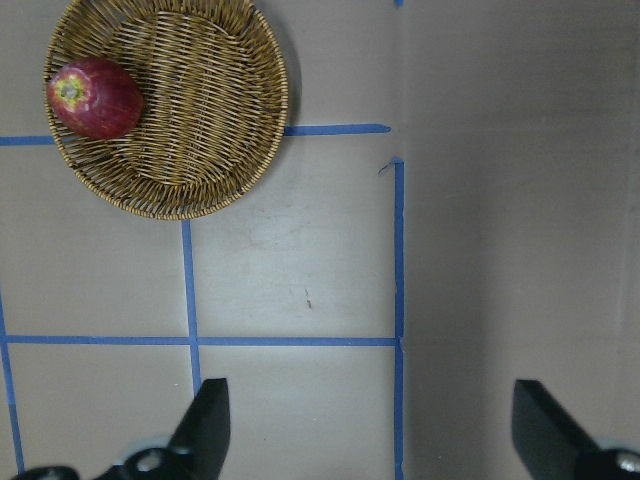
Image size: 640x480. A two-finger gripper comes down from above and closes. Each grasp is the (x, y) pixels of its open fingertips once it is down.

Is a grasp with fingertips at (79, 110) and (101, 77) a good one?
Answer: No

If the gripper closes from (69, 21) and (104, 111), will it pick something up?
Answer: No

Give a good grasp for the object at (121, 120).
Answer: [[93, 144], [97, 49]]

